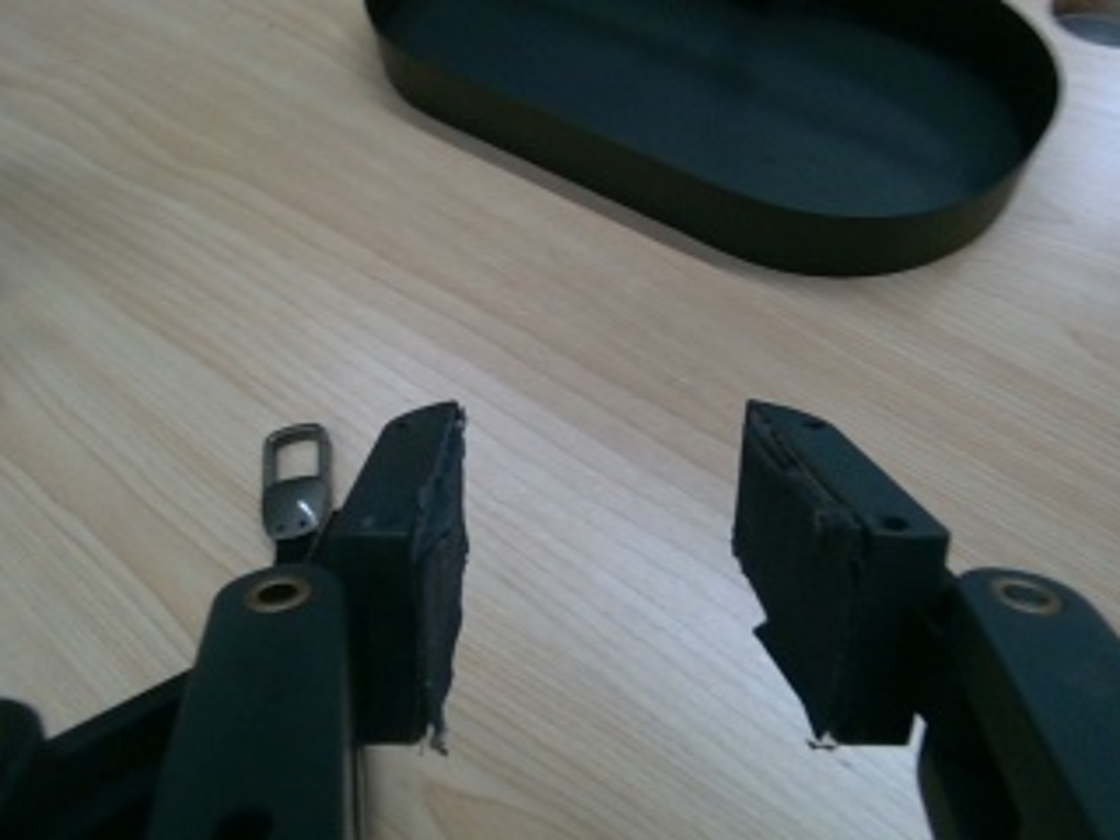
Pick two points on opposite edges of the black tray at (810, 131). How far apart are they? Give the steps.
True size ≈ 21.3 cm
Opposite edges: (484, 138), (1037, 138)
Apparent size = 1037 − 484 = 553 px
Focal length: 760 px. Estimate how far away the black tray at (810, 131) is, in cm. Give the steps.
Distance = focal length × true size / apparent size = 760 × 21.3 / 553 = 29.3 cm
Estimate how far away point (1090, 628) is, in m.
0.063
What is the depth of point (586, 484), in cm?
23.7
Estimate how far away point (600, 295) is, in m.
0.275
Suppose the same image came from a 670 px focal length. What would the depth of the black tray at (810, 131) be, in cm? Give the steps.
Distance = focal length × true size / apparent size = 670 × 21.3 / 553 = 25.8 cm
